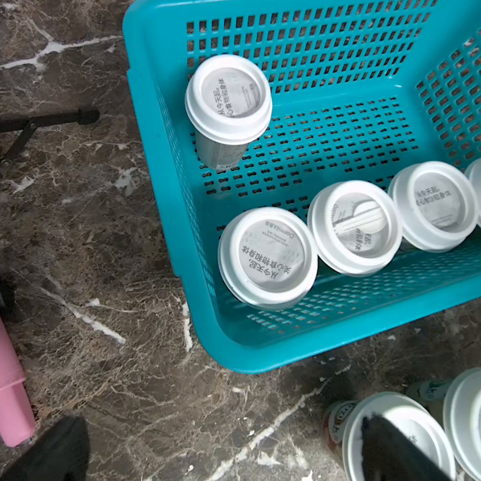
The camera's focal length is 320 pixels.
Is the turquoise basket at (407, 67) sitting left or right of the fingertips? The answer is right.
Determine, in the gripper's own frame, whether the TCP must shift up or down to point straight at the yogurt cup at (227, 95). For pointing at the yogurt cup at (227, 95), the required vertical shift in the gripper's own frame is up.
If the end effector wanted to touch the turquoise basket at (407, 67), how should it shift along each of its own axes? It's 0.210 m right, 0.098 m up and 0.350 m forward.
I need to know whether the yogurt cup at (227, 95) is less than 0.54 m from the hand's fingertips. yes
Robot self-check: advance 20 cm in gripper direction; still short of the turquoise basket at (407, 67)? yes
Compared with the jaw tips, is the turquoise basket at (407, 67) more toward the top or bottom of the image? The turquoise basket at (407, 67) is nearer the top of the image than the jaw tips.
